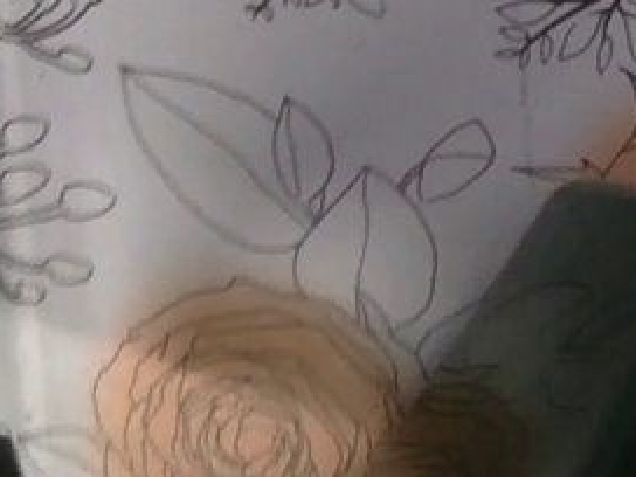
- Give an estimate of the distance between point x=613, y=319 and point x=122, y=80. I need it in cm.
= 5.7
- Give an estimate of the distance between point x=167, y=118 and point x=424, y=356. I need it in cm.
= 3.8
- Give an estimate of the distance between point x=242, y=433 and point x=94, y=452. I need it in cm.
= 1.8
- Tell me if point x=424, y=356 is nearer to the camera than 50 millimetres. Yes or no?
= no
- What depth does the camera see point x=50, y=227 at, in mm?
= 114
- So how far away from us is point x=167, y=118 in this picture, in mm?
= 107
